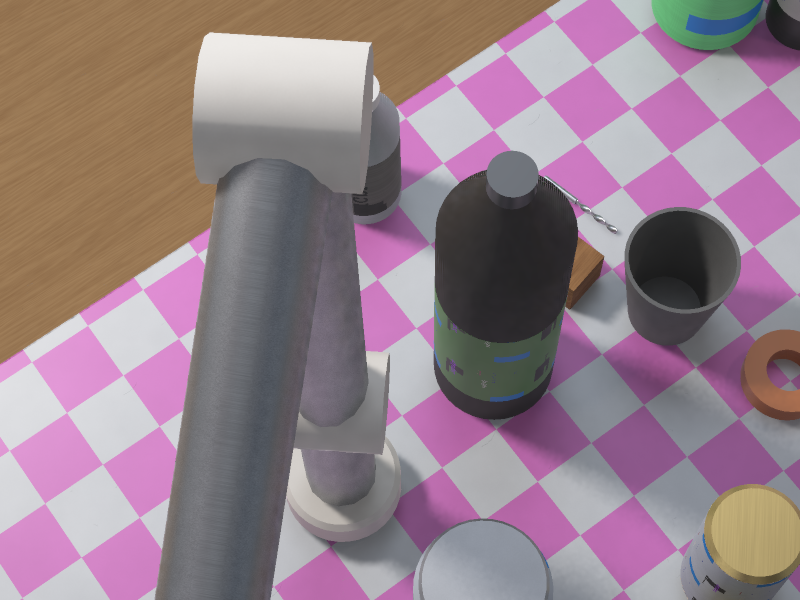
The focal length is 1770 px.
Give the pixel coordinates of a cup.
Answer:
[678,273]

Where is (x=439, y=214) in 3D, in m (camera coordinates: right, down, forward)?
(0.024, -0.053, 1.090)

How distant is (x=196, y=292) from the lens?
1328 mm

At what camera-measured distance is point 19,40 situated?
229.0 centimetres

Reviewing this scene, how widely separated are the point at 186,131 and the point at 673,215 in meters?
1.100

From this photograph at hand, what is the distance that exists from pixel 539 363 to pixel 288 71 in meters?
0.526

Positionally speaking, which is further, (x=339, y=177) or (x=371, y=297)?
(x=371, y=297)

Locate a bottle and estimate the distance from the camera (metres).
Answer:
[501, 286], 1.066 metres

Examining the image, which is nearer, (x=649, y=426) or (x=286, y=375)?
(x=286, y=375)

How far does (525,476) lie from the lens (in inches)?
49.97

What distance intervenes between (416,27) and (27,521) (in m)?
1.184

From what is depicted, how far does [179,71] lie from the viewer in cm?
226.9

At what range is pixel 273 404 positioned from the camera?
0.728m

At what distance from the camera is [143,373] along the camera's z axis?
130.3 cm

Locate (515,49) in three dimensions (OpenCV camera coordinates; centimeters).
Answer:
(9.2, -19.9, 140.4)

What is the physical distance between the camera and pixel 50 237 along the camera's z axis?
2.182 meters

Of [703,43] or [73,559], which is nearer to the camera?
[73,559]

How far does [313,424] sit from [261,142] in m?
0.375

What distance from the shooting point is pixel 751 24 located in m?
1.387
